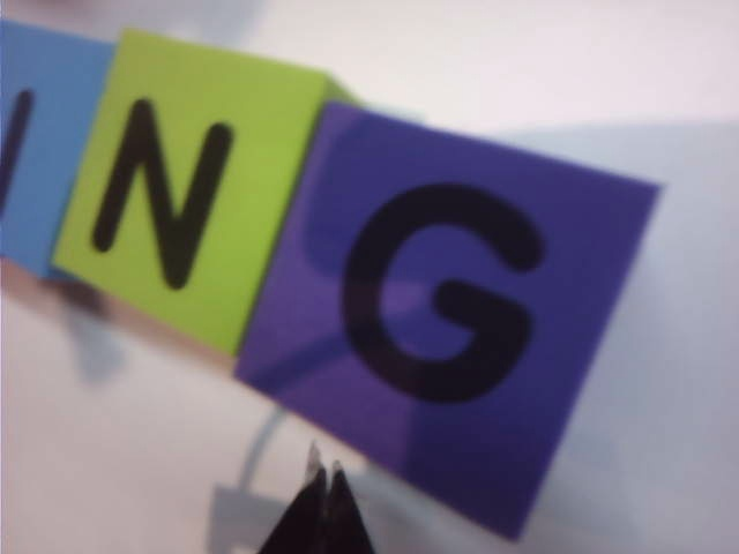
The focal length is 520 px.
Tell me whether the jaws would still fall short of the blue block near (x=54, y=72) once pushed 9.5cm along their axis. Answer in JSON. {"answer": false}
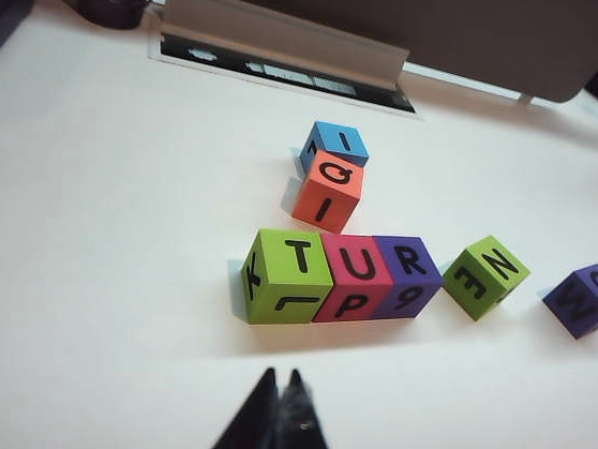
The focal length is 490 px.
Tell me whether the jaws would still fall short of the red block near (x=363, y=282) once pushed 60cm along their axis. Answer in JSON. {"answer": false}
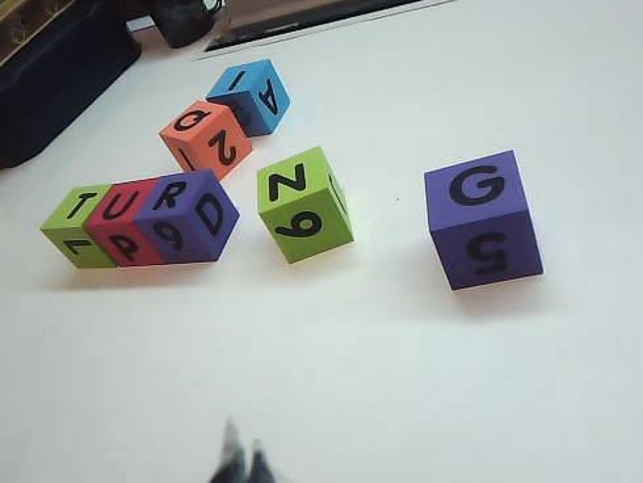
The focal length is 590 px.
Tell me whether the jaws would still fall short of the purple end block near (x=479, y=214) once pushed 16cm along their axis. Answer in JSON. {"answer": true}
